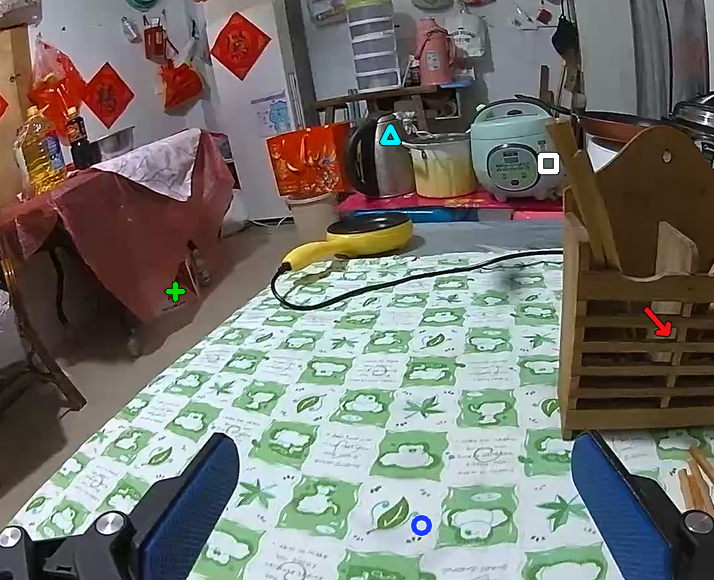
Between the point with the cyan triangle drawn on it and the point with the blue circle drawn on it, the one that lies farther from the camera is the point with the cyan triangle drawn on it.
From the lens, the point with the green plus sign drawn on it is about 1.807 metres away.
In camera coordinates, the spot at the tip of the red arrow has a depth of 0.193 metres.
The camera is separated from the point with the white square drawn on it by 0.788 metres.
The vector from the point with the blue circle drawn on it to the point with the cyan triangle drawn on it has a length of 0.959 metres.
